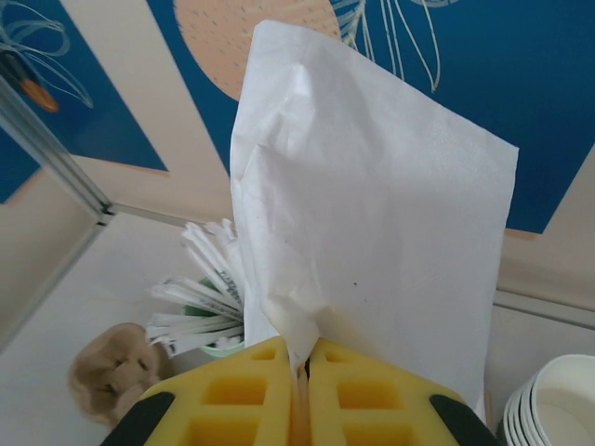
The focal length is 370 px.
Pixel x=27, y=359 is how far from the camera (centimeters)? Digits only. 59.1
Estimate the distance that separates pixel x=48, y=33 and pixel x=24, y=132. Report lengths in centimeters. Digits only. 26.7
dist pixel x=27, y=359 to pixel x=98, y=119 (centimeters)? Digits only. 40.7
